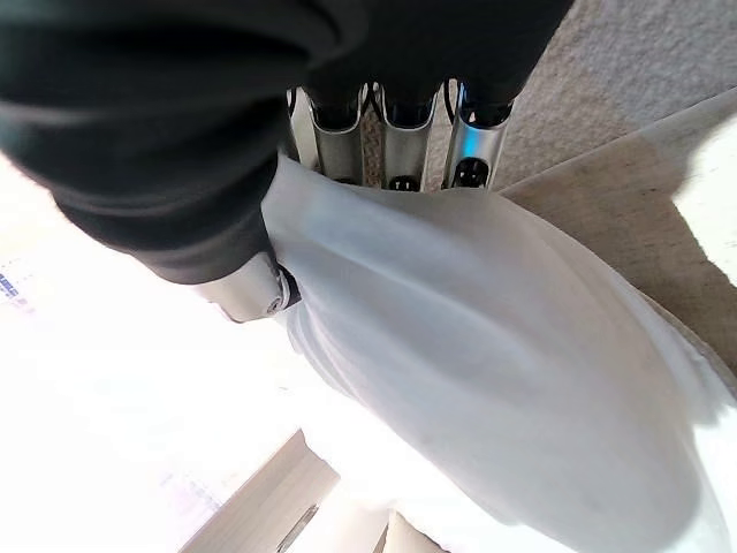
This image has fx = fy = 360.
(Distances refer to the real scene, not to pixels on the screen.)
The vector from the spot at pixel (464, 40) to the spot at pixel (228, 104) has a length of 4.7 cm.
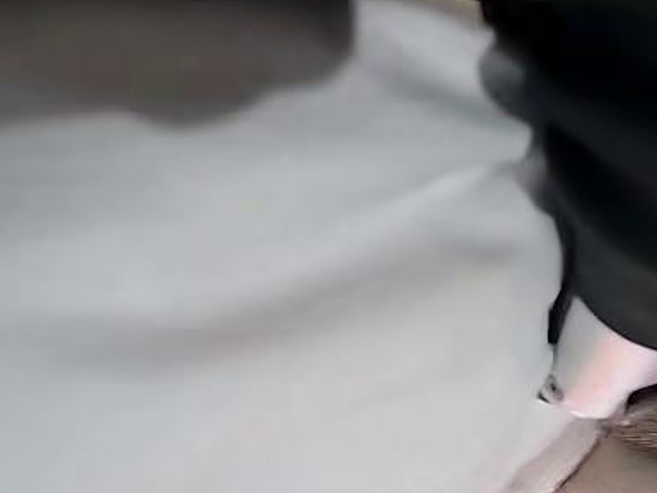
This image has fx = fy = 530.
The vector from the spot at pixel (63, 454) to the spot at pixel (62, 191) has a length of 4.7 cm.
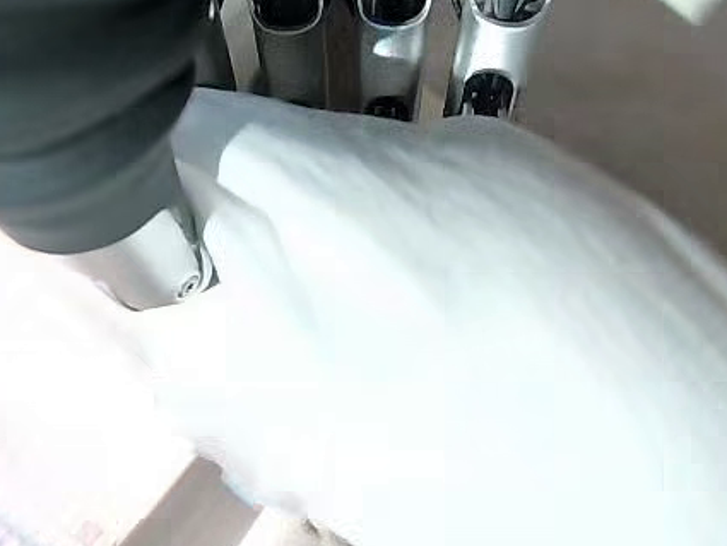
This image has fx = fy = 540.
The vector from the spot at pixel (134, 178) to the spot at pixel (269, 28) has a length of 5.1 cm.
